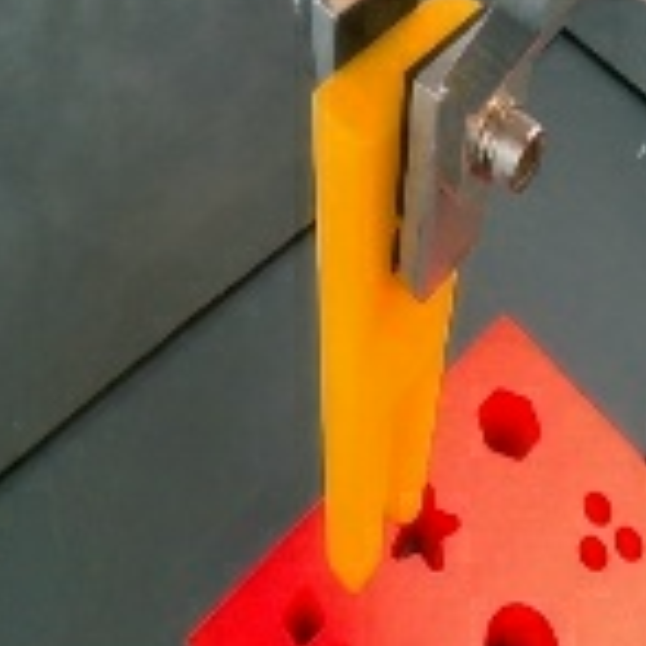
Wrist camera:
**how far is the spot at pixel (125, 186) from the spot at pixel (331, 318) in real life
Use centimetres. Roughly is fine. Return JSON.**
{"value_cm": 32}

**distance the spot at pixel (226, 340) and the spot at pixel (397, 432)
Use centimetres. Roughly is fine. Return JSON.**
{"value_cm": 28}

**Need to know how much deeper the spot at pixel (147, 555) is than the spot at pixel (397, 432). Use centimetres. Roughly is fine. Return JSON.**
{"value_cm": 19}

**Which would the camera see as farther away: the spot at pixel (226, 340) or the spot at pixel (15, 542)? Return JSON.**
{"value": "spot at pixel (226, 340)"}

**Need the farther of the spot at pixel (90, 191) and the spot at pixel (331, 318) from the camera. Return JSON.**
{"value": "spot at pixel (90, 191)"}

**Guess how far the spot at pixel (125, 186) is from the lens. Use centimetres. Roughly is fine. Return JSON.**
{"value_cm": 43}

